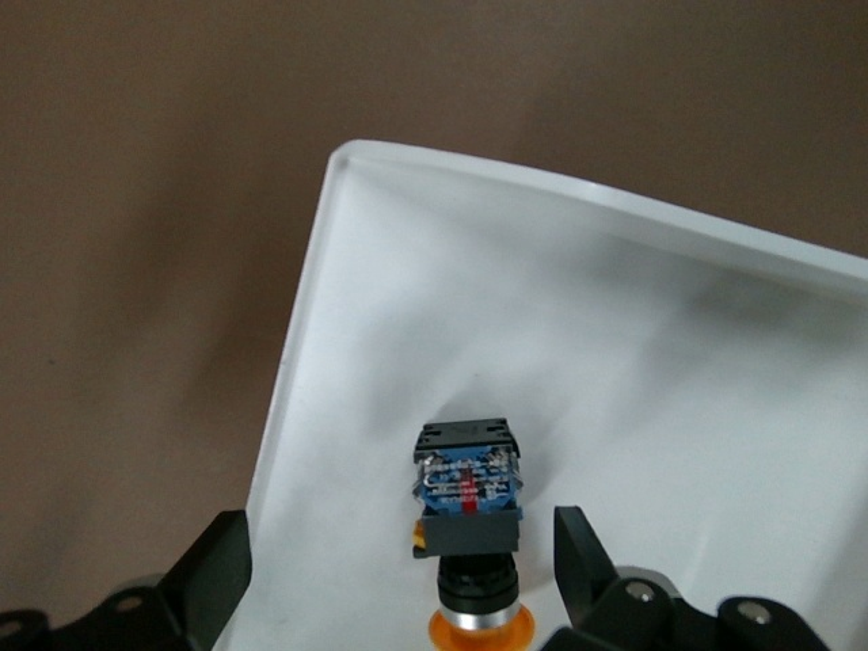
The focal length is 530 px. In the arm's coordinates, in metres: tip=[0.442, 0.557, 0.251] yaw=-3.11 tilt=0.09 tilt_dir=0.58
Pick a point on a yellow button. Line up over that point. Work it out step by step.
Yellow button: pixel (468, 521)
Going straight down, the gripper lands at: (418, 455)
Gap right in the image ~ 0.020 m
Gap up in the image ~ -0.020 m
Image right, in the arm's axes = (cos(yaw), sin(yaw)) = (cos(-3.11), sin(-3.11)) = (-1.000, -0.032)
Image up, in the arm's axes = (-sin(yaw), cos(yaw)) = (0.032, -1.000)
Move = gap right * image right + gap up * image up = 0.020 * (-1.000, -0.032) + (-0.020) * (0.032, -1.000) = (-0.021, 0.019) m
Target = tip + move = (0.442, 0.557) + (-0.021, 0.019) = (0.421, 0.576) m
Length of the move = sqrt((-0.021)**2 + 0.019**2) = 0.028 m
Lined up to begin with (within 0.02 m)? 0.028 >= 0.02, so no
